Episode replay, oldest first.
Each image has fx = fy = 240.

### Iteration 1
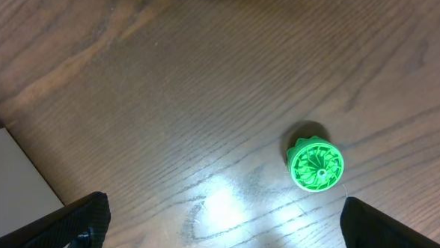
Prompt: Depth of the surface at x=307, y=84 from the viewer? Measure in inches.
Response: 9.3

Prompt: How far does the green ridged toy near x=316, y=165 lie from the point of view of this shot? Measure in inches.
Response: 9.0


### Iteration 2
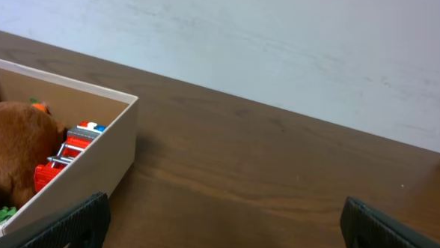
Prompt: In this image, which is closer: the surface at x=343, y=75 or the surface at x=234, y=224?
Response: surface at x=234, y=224

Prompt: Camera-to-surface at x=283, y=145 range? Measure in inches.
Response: 18.4

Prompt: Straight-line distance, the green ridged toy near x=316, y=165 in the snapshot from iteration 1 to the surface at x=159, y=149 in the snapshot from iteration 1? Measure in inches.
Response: 6.2

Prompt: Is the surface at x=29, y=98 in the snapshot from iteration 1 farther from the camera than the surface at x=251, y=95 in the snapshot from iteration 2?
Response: No

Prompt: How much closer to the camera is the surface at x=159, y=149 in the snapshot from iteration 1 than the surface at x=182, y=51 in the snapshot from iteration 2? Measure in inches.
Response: 12.8

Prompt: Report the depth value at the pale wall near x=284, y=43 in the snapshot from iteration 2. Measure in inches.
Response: 21.3

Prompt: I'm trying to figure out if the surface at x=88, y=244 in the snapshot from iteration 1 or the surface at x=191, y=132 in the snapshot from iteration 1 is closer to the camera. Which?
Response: surface at x=88, y=244 in the snapshot from iteration 1

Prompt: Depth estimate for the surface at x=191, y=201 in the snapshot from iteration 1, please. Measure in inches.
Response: 10.5

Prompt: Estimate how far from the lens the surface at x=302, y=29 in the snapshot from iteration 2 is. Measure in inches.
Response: 20.6

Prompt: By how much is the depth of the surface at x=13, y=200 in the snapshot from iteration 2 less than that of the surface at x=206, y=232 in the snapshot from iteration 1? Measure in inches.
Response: 2.4

